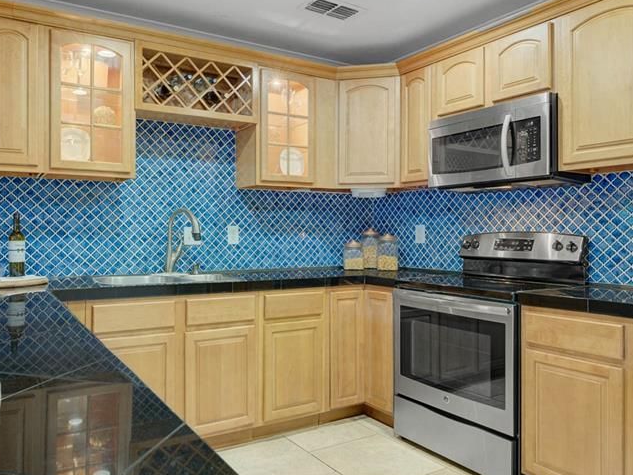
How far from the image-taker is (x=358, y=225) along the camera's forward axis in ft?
13.9

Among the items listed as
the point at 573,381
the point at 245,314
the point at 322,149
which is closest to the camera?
the point at 573,381

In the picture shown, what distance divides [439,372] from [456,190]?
1.23 m

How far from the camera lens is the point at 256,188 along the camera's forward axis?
11.6 ft

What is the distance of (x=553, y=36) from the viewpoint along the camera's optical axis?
2.73m

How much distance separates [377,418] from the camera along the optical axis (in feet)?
11.2

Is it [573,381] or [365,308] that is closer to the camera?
[573,381]

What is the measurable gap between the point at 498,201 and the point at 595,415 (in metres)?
1.46

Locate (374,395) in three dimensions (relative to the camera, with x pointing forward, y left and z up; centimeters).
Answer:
(334, -35, -97)

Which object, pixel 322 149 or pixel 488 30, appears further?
pixel 322 149

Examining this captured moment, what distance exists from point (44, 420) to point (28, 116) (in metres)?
2.37

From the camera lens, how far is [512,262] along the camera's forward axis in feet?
10.4

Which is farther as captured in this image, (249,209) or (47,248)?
(249,209)

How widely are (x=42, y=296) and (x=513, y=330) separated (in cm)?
205

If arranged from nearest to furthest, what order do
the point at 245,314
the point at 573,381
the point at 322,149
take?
the point at 573,381 → the point at 245,314 → the point at 322,149

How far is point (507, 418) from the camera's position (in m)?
2.54

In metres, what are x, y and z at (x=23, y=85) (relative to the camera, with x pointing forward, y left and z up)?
(2.63, 1.47, 0.76)

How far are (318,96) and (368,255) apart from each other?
3.88 feet

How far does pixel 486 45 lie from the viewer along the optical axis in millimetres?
3026

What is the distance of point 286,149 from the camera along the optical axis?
11.5ft

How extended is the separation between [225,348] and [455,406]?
1.23 meters

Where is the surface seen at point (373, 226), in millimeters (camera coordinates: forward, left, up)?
(4268, -442, 87)

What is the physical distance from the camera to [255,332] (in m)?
3.01
